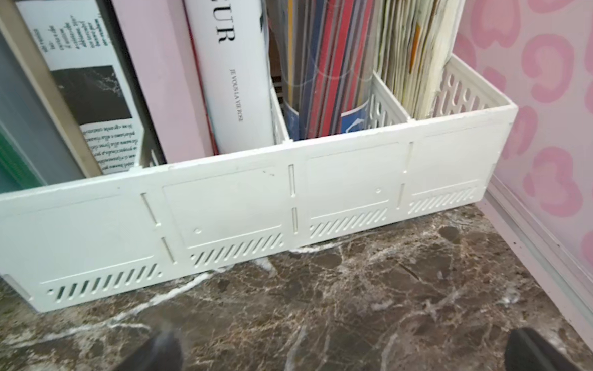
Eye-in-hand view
Does point 428,103 appear deeper in the image than point 446,247? Yep
Please tell me the depth of point 339,33 as seen from the camera. I need it in mm. A rough figure will do. Leave out the unit. 195
How far is point 285,254 from point 339,33, in mm? A rough figure will do. Leave out the unit. 147
Distance of point 64,292 from the lens, in mm? A rough figure will do. Leave out the unit. 231
